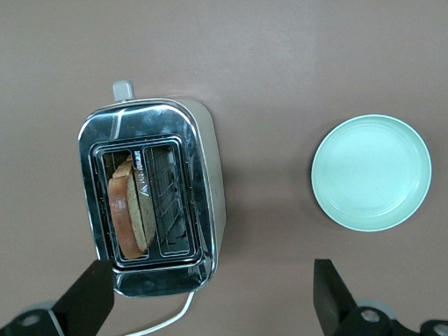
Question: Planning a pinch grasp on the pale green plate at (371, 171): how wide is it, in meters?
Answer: It measures about 0.201 meters.

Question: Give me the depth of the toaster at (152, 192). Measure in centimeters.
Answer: Somewhere near 42.5 centimeters.

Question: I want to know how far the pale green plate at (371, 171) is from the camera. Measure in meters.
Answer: I'd say 0.580 meters.

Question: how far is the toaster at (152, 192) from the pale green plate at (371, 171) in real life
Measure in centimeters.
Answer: About 36.9 centimeters.

